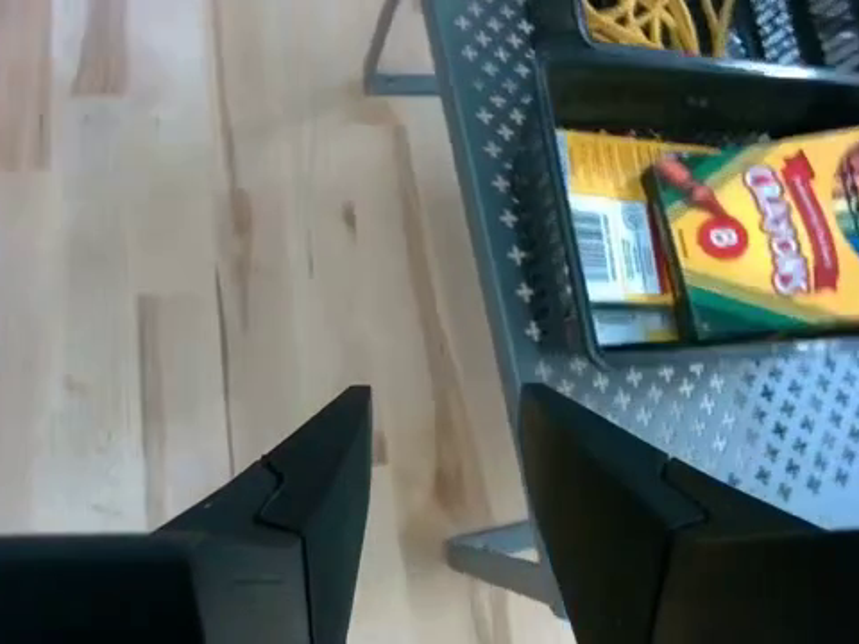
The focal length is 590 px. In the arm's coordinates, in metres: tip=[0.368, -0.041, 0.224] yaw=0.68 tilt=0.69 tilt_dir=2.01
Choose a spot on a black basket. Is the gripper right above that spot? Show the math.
Black basket: at (818, 38)
Going straight down, the gripper lands at: (338, 477)
Gap right in the image: about 0.203 m
Gap up in the image: about 0.195 m
Image right, in the arm's axes = (cos(yaw), sin(yaw)) = (cos(0.68), sin(0.68)) = (0.778, 0.629)
Image up, in the arm's axes = (-sin(yaw), cos(yaw)) = (-0.629, 0.778)
Move = gap right * image right + gap up * image up = 0.203 * (0.778, 0.629) + 0.195 * (-0.629, 0.778) = (0.035, 0.279) m
Target = tip + move = (0.368, -0.041) + (0.035, 0.279) = (0.403, 0.238) m
Distance to move = sqrt(0.035^2 + 0.279^2) = 0.281 m
Lined up (within 0.02 m)? 0.281 >= 0.02, so no
